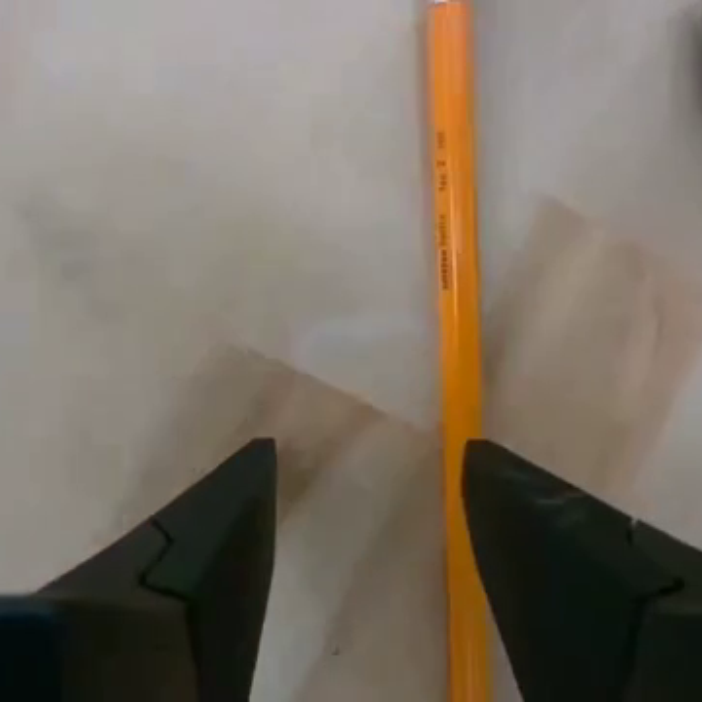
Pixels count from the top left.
In the gripper's frame of reference, is the orange wooden pencil near column 451, row 90 up or down from the jaws' axis, and how much, in centimeters? 6.1 cm up.
Left or right of the gripper: the orange wooden pencil near column 451, row 90? Right.
What advance is still needed to bring the fingertips level with the orange wooden pencil near column 451, row 90, in centimeters? Roughly 1.9 cm.
